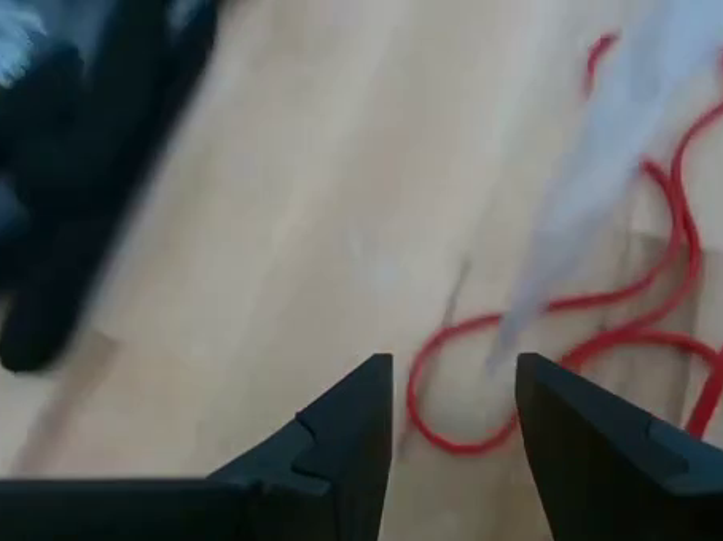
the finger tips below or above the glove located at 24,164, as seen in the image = below
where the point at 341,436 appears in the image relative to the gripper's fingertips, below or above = below
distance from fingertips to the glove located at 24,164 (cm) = 14.1
